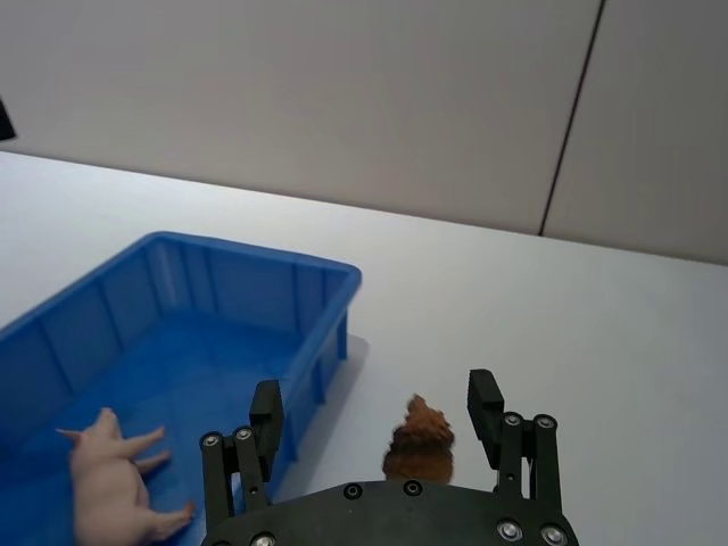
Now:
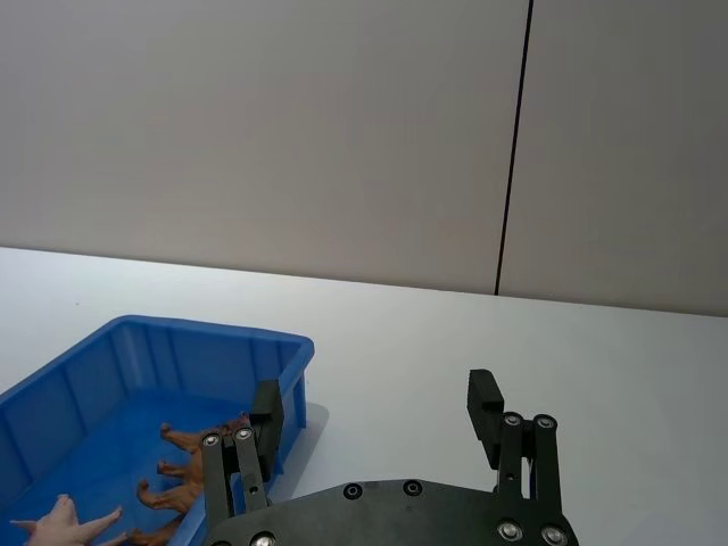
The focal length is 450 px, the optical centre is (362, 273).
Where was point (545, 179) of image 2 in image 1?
[618, 111]
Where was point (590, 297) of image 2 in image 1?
[645, 246]
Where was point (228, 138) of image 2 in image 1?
[266, 44]
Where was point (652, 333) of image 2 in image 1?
[712, 289]
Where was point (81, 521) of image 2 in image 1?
[125, 436]
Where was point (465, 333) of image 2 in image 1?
[511, 275]
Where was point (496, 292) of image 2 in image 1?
[541, 232]
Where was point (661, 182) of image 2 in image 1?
out of view
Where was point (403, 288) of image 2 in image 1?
[444, 222]
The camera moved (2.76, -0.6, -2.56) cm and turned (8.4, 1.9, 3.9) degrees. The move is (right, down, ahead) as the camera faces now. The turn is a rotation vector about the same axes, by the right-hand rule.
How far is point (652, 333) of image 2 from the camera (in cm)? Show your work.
In image 1: (712, 289)
Lens distortion: small
Without the rotation = (712, 289) rotated by (-8.4, -1.9, -3.9) degrees = (695, 331)
Shift in x = 695 − 652 = 43 px
Pixels from centre = 695 − 362 = 333 px
Depth = (focal length × move right − pixels from centre × move ahead) ÷ shift = (450 × 2.76 − 333 × (-2.56)) ÷ 43 = (1242 − (-852.48)) ÷ 43 = 2094.48 ÷ 43 = 48.7 cm
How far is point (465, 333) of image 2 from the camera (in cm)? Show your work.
In image 1: (511, 275)
Lens distortion: small
Without the rotation = (511, 275) rotated by (-8.4, -1.9, -3.9) degrees = (498, 331)
Shift in x = 498 − 465 = 33 px
Pixels from centre = 498 − 362 = 136 px
Depth = (focal length × move right − pixels from centre × move ahead) ÷ shift = (450 × 2.76 − 136 × (-2.56)) ÷ 33 = (1242 − (-348.16)) ÷ 33 = 1590.16 ÷ 33 = 48.2 cm
